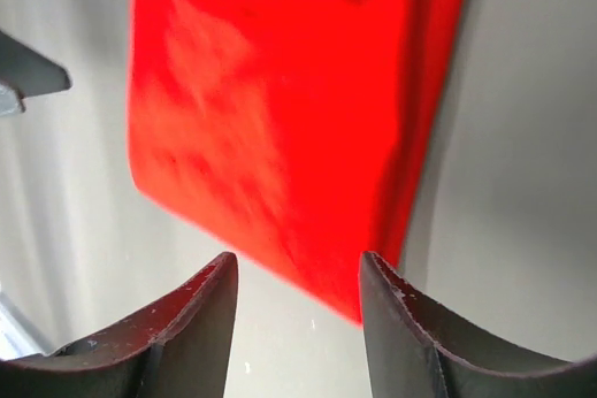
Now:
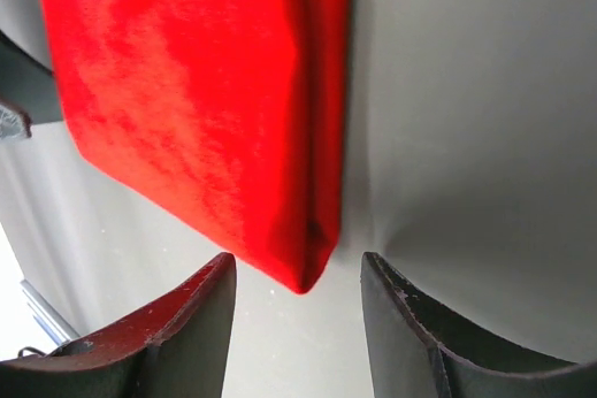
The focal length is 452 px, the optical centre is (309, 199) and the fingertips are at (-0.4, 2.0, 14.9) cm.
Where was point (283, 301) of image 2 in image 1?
[323, 331]
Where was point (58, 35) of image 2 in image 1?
[140, 81]
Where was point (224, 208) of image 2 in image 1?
[301, 250]
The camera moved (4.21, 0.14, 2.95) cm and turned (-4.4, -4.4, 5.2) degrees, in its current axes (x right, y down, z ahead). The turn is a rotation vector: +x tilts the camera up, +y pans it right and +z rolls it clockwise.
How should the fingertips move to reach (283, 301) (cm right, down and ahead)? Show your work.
Same point in image 1: (323, 331)
Lens distortion: small
Corrected for the turn = (323, 331) rotated by (4.4, 4.4, -5.2) degrees = (367, 291)
Parallax in x = 367 - 283 = 84 px
Pixels from centre = 367 - 309 = 58 px
Depth = (focal length × move right - pixels from centre × move ahead) / parallax = (452 × 4.21 - 58 × 2.95) / 84 = (1902.92 - 171.1) / 84 = 1731.82 / 84 = 20.6 cm
Right of the camera = (x - centre x) × depth / focal length = (283 - 309) × 20.6 / 452 = -1.2 cm
Down from the camera = (y - centre y) × depth / focal length = (301 - 199) × 20.6 / 452 = 4.6 cm
From the fingertips = (right, down, depth) - fingertips = (-1.2, 4.6, 20.6) - (-0.4, 2.0, 14.9) = (-0.8, 2.6, 5.7) cm
Between the fingers? no
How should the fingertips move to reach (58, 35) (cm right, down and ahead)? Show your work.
Same point in image 1: (140, 81)
Lens distortion: small
Corrected for the turn = (140, 81) rotated by (4.4, 4.4, -5.2) degrees = (164, 61)
Parallax in x = 164 - 58 = 106 px
Pixels from centre = 164 - 309 = -145 px
Depth = (focal length × move right - pixels from centre × move ahead) / parallax = (452 × 4.21 - (-145) × 2.95) / 106 = (1902.92 - (-427.75)) / 106 = 2330.67 / 106 = 22.0 cm
Right of the camera ≈ -12.4 cm
Down from the camera ≈ -8.1 cm
From the fingertips = (right, down, depth) - fingertips = (-12.4, -8.1, 22.0) - (-0.4, 2.0, 14.9) = (-12.0, -10.1, 7.1) cm
Between the fingers? no
